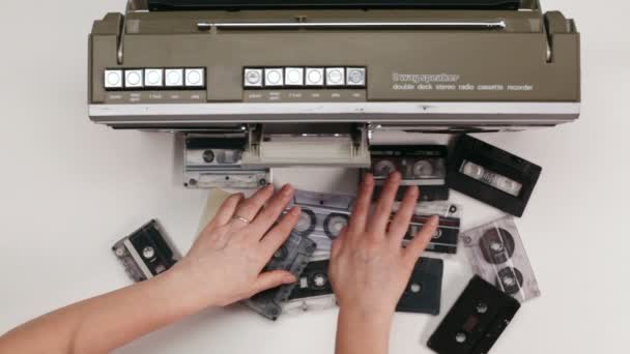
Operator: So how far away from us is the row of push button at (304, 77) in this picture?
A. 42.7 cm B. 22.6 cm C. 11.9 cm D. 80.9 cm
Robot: D. 80.9 cm
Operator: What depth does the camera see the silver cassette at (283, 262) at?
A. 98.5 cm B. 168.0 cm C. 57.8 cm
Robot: A. 98.5 cm
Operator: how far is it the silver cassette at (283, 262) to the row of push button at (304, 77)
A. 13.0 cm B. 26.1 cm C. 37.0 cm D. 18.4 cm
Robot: B. 26.1 cm
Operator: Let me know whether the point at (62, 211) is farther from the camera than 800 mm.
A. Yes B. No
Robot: A. Yes
